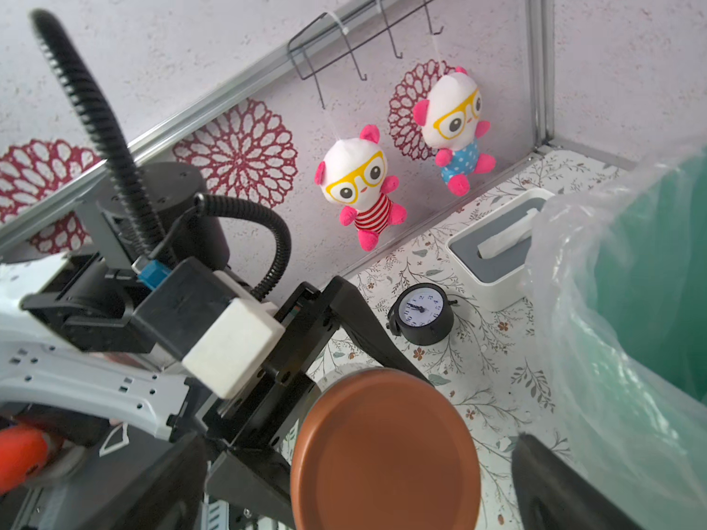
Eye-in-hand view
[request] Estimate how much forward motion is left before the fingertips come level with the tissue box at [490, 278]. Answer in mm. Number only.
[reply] 336
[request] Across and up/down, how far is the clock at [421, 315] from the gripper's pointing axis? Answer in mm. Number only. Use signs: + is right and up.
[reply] (+91, -179)
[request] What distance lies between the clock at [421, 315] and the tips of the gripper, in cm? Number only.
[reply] 39.9
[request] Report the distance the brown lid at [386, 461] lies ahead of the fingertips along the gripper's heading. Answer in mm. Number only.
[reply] 24
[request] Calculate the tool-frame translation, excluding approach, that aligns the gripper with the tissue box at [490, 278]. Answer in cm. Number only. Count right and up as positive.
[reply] (+18.1, -11.4)
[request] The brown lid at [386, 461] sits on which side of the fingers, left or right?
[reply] right
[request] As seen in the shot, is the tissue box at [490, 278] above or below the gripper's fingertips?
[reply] above
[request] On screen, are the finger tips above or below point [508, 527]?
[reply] above
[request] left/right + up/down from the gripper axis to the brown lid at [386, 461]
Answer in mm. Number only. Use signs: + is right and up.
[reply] (+11, -39)
